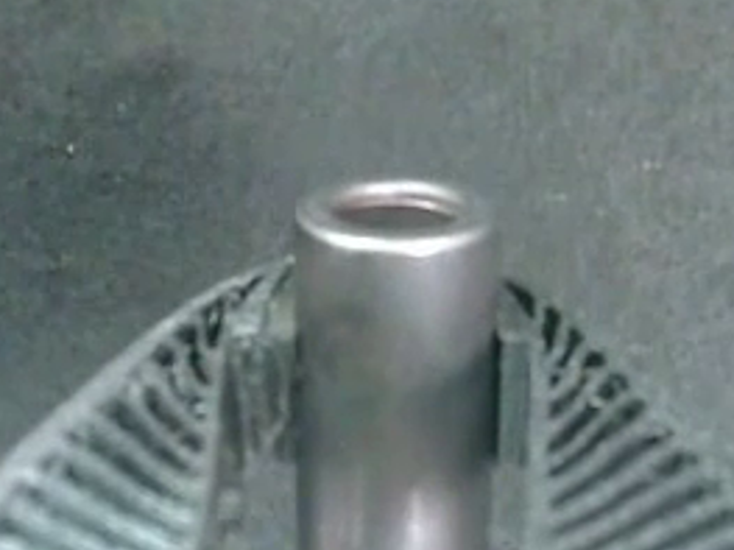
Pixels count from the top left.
In terms of depth, which comes first from the camera: the spot at [104, 422] or the spot at [436, 127]?
(A) the spot at [104, 422]
(B) the spot at [436, 127]
(A) the spot at [104, 422]
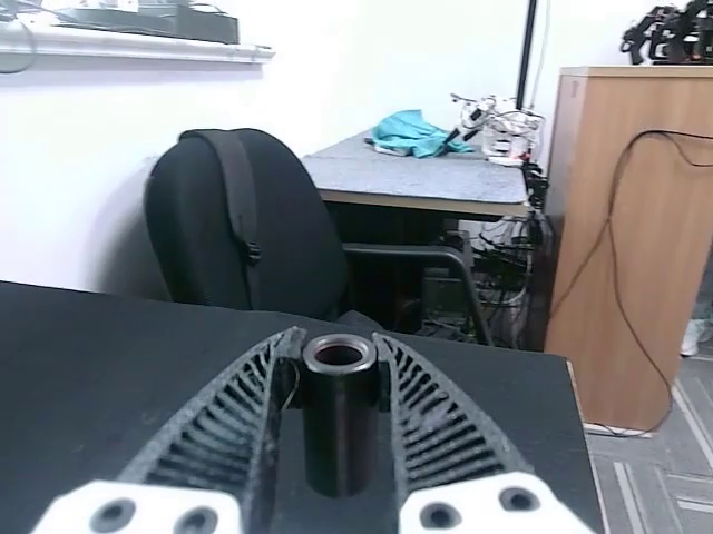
In terms of depth, which comes first from the camera: the black chair @ [295, 228] or the upright black sleeve @ [337, 423]?
(A) the black chair
(B) the upright black sleeve
(B) the upright black sleeve
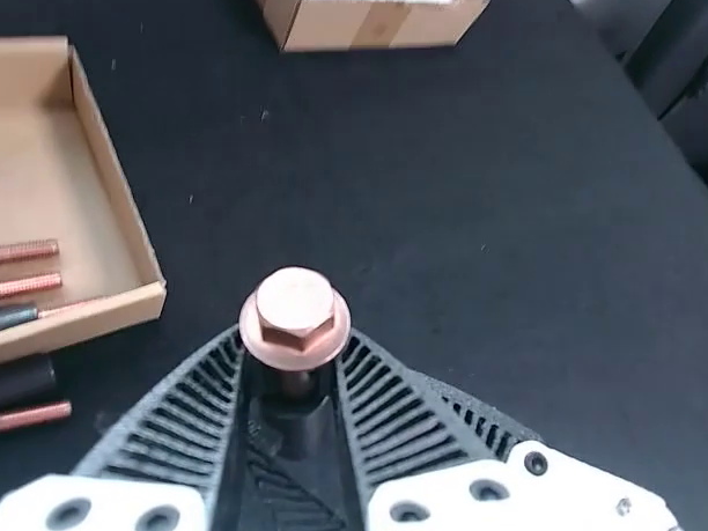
In terms of depth, which comes first from the camera: the spot at [299, 149] or the bolt @ [295, 315]?
(A) the spot at [299, 149]
(B) the bolt @ [295, 315]
(B) the bolt @ [295, 315]
